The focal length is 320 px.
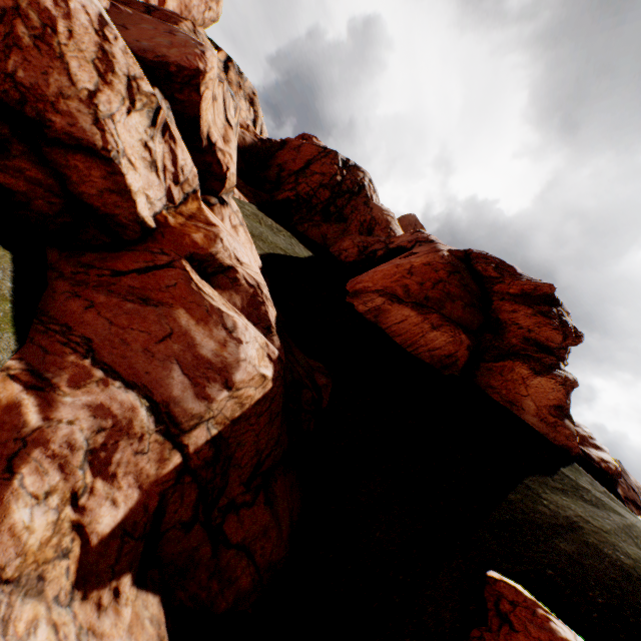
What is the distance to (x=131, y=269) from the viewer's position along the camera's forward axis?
8.20 metres

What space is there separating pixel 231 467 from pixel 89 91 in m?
9.30

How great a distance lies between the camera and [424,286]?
1822cm

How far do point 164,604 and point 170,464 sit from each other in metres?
2.22

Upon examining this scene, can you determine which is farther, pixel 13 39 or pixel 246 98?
pixel 246 98

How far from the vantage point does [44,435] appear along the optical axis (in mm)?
5098

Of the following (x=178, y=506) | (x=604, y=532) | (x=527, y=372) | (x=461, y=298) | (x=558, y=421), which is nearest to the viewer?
(x=178, y=506)

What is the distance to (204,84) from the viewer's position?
34.6 ft

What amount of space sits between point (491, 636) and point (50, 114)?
15.2m

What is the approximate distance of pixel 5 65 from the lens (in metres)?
6.44

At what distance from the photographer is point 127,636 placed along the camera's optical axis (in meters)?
4.81

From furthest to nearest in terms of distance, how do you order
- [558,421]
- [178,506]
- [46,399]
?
1. [558,421]
2. [178,506]
3. [46,399]

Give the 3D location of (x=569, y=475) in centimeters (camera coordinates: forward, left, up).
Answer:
(1222, -949, -590)

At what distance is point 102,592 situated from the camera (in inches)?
190

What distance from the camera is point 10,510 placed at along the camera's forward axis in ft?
14.4

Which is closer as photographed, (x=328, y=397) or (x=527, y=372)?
(x=328, y=397)

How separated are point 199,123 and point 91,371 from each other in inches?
366

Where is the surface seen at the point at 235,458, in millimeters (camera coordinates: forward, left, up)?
(7555, 1995, -3246)

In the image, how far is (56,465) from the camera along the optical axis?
16.4ft

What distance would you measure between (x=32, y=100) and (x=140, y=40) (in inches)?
193

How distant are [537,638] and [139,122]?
15729mm

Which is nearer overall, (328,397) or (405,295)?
(328,397)

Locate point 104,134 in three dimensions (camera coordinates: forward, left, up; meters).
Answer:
(7.66, 5.16, 4.44)
